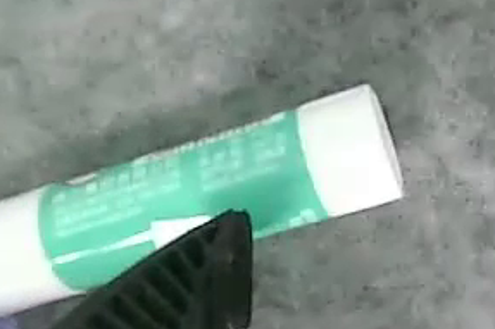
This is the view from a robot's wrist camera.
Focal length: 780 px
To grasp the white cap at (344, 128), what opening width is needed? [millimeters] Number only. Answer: 14
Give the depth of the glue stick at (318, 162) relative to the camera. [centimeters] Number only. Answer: 12.3
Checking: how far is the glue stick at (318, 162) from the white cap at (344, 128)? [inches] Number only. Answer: 0.3
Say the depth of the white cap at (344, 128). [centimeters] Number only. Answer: 12.3
